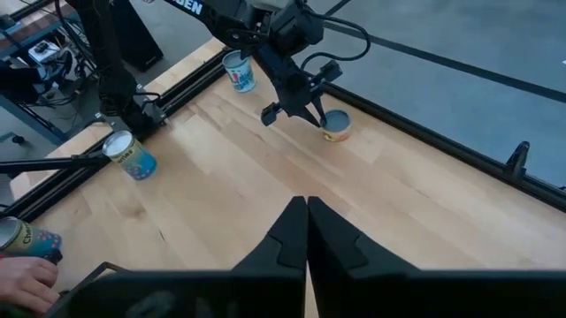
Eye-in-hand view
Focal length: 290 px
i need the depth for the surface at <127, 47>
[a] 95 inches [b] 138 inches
[a] 95 inches
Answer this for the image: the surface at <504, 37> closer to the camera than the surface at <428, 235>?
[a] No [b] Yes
[a] No
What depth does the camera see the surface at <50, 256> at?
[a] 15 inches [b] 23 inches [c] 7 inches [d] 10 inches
[b] 23 inches
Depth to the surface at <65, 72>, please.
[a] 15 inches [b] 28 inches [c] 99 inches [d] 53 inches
[c] 99 inches
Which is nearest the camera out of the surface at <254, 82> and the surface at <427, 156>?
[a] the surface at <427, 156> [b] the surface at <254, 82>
[a] the surface at <427, 156>
